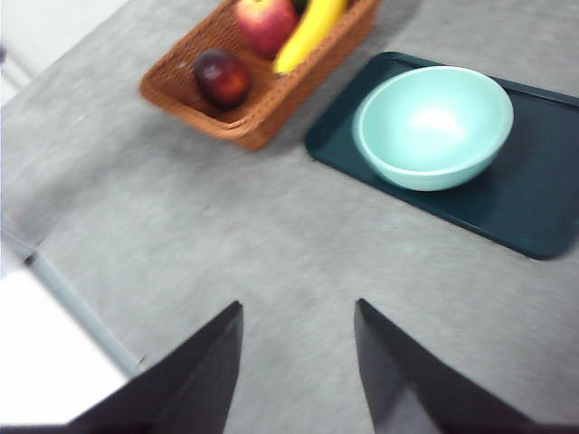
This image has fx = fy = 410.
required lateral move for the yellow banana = right
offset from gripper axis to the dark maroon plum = 0.084 m to the left, 0.049 m up
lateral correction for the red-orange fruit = left
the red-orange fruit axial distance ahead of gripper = 0.426 m
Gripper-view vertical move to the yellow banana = up
